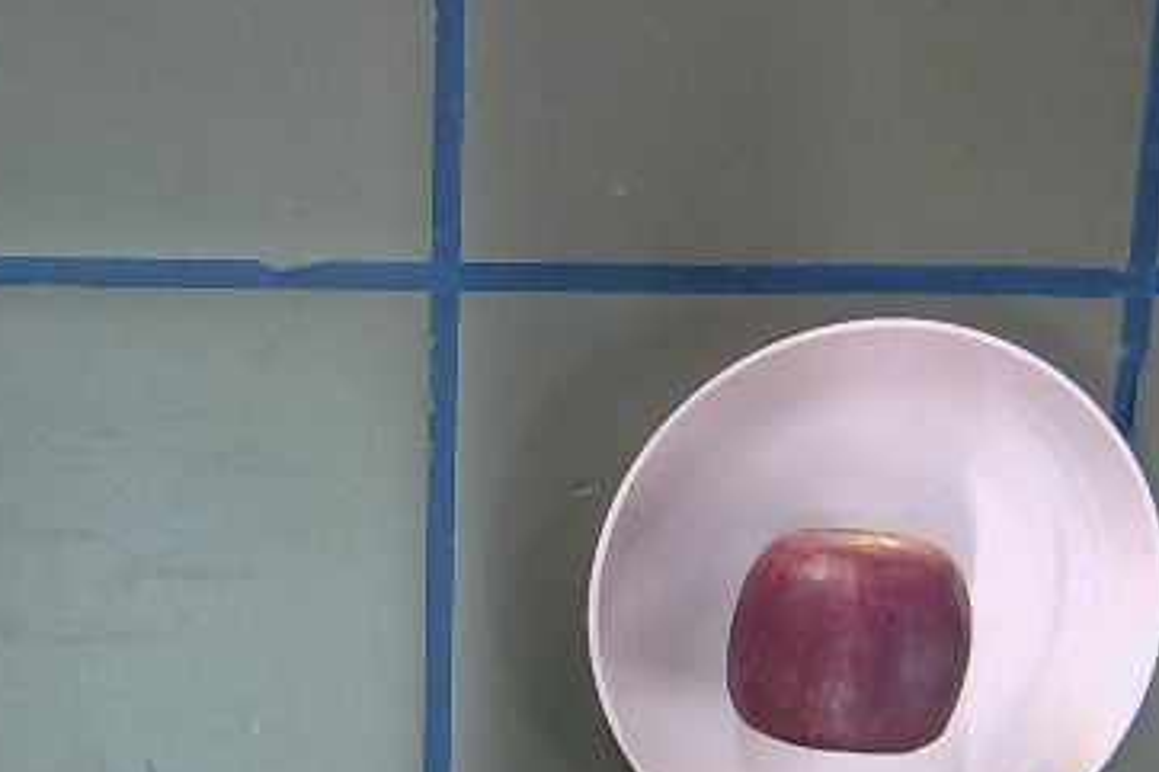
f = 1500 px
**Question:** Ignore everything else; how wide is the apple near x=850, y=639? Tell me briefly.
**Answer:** The apple near x=850, y=639 measures 73 mm across.

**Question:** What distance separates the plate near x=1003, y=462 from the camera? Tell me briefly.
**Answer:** The depth at the plate near x=1003, y=462 is 509 mm.

